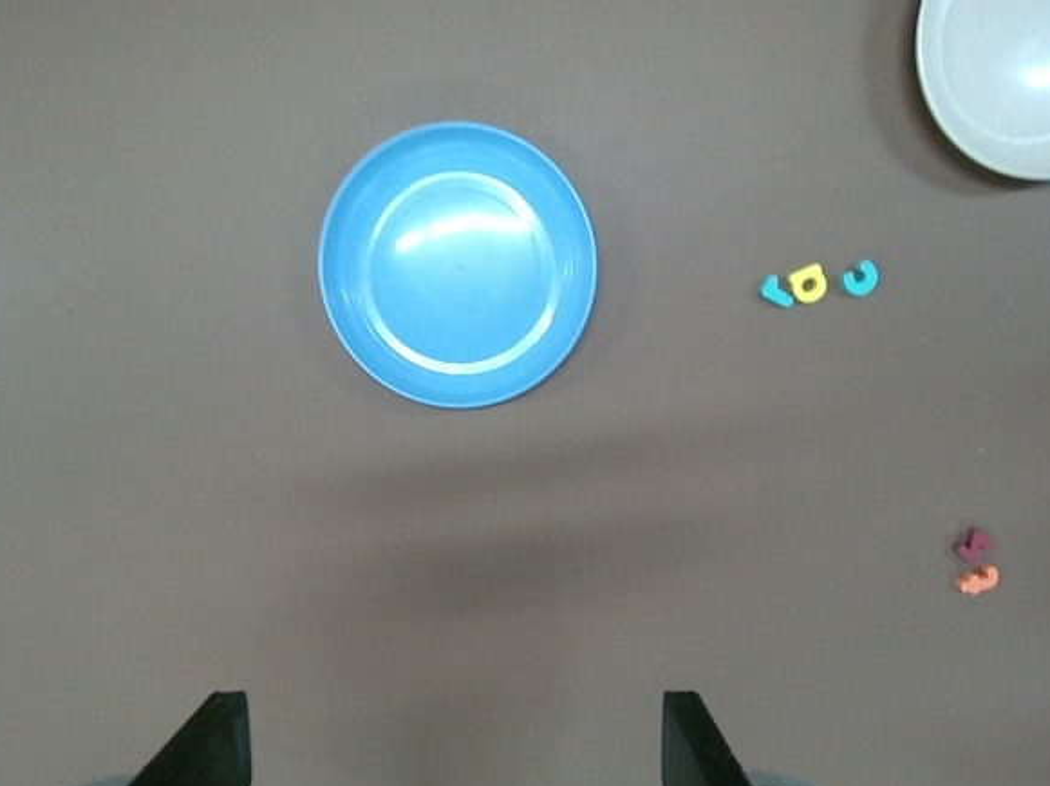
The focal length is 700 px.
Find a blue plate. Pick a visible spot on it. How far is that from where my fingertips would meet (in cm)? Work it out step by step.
Where the fingertips would meet: pixel (458, 706), depth: about 16.4 cm
Blue plate: pixel (458, 262), depth: about 51.5 cm
Forward = object depth - fingertip depth = 51.5 - 16.4 = 35.1 cm
Right of the fingertips: about -2.2 cm
Down from the fingertips: about -19.3 cm
Straight-line distance = sqrt(forward^2 + right^2 + down^2) = sqrt(35.1^2 + (-2.2)^2 + (-19.3)^2) = 40.1 cm
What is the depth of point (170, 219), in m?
0.514
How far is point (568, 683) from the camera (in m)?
0.586
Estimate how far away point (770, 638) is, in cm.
57.8
